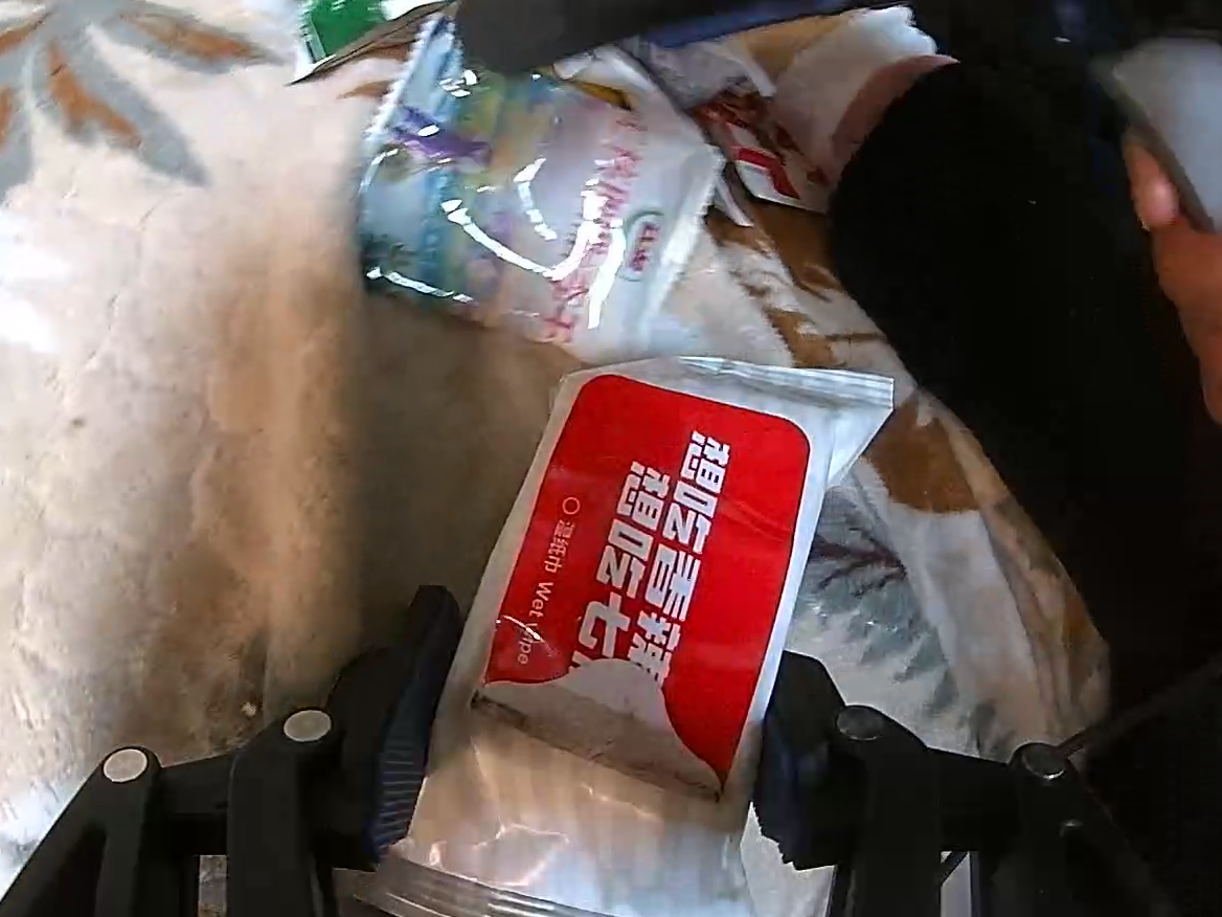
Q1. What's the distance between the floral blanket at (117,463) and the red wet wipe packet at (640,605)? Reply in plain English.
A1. Straight-line distance, the floral blanket at (117,463) to the red wet wipe packet at (640,605): 9.9 cm.

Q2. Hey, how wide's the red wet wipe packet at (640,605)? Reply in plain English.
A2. The width across the red wet wipe packet at (640,605) works out to 3.8 cm.

